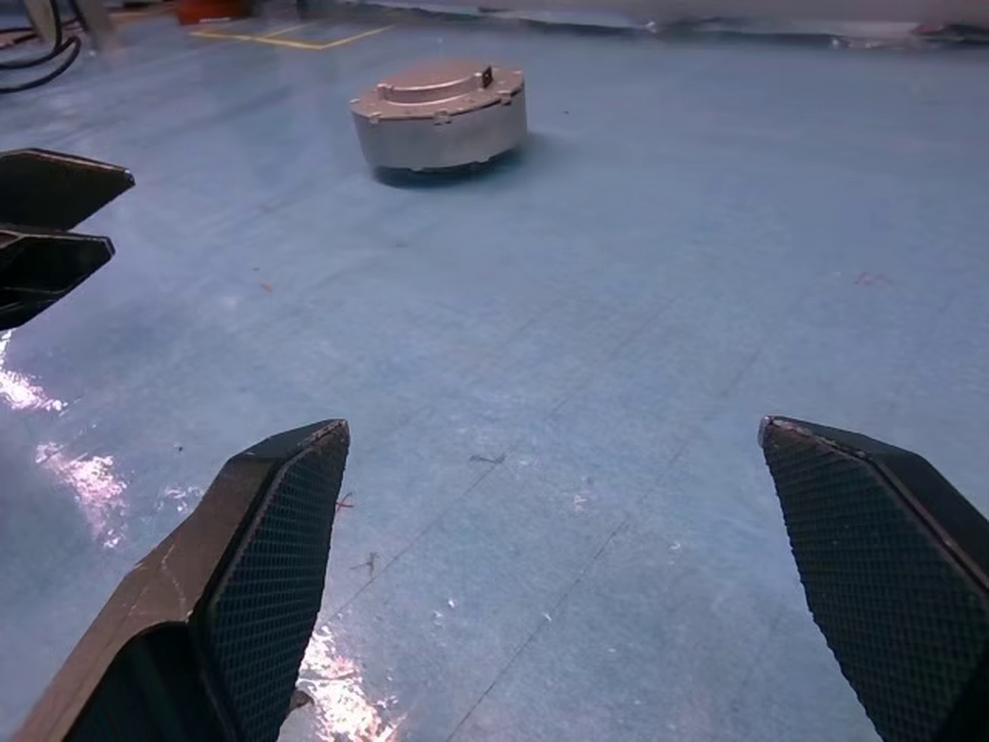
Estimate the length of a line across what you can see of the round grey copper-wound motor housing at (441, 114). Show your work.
Actual span ~ 9.7 cm
Edge pixels: (356, 123), (525, 106)
Span in pixels = sqrt((525 - 356)**2 + (123 - 106)**2) = 170 px
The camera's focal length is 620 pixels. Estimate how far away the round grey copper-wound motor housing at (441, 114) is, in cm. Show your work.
Distance = focal length * actual span / span in pixels = 620 * 9.7 / 170 = 35.4 cm
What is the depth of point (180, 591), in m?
0.061
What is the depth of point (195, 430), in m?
0.210
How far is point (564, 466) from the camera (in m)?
0.185
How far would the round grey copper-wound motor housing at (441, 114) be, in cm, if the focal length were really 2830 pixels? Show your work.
Distance = focal length * actual span / span in pixels = 2830 * 9.7 / 170 = 161.5 cm
